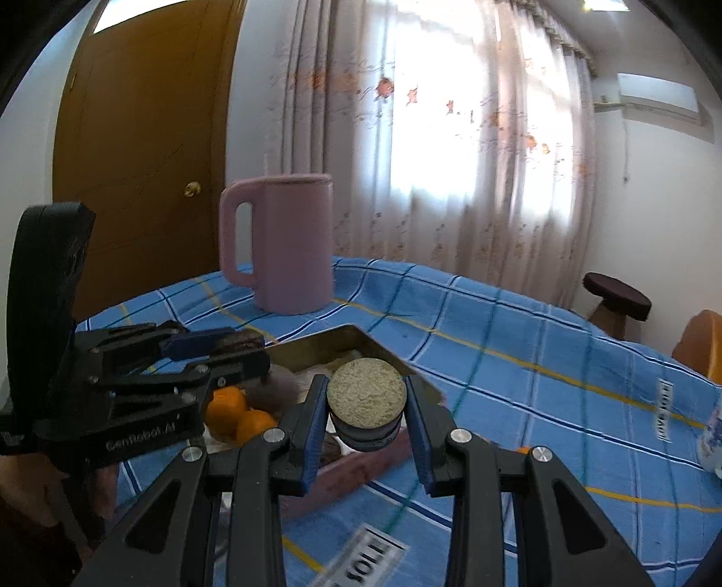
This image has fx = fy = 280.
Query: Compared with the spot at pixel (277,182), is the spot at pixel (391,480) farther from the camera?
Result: No.
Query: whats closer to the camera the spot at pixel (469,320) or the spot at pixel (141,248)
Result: The spot at pixel (469,320).
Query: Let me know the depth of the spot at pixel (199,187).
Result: 83.7 centimeters.
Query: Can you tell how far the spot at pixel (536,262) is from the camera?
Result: 162.8 centimeters.
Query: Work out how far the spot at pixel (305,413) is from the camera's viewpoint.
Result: 9.1 centimeters.
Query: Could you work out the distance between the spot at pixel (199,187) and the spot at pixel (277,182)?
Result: 75.9 centimeters.
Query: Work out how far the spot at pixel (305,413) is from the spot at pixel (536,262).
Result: 199.0 centimeters.
